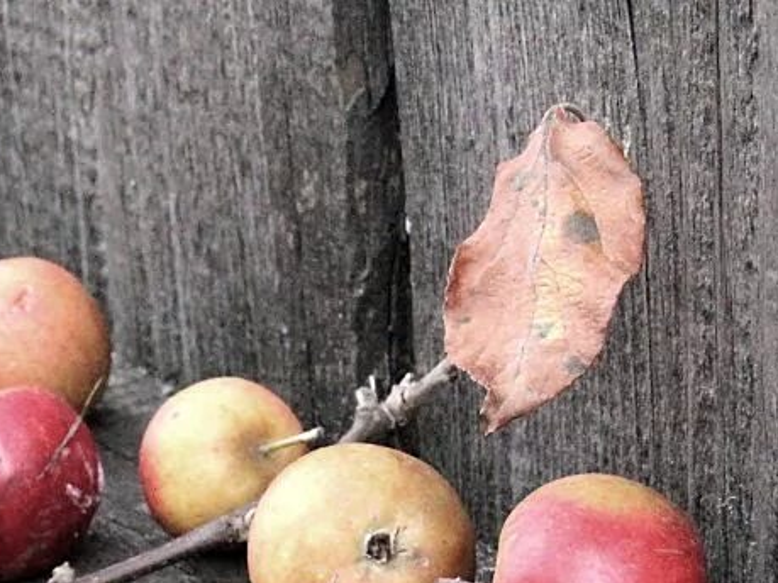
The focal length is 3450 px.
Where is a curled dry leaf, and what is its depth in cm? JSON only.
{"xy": [544, 265], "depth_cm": 65.1}
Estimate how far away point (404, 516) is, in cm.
69.3
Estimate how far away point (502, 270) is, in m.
0.660
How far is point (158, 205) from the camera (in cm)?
80.4
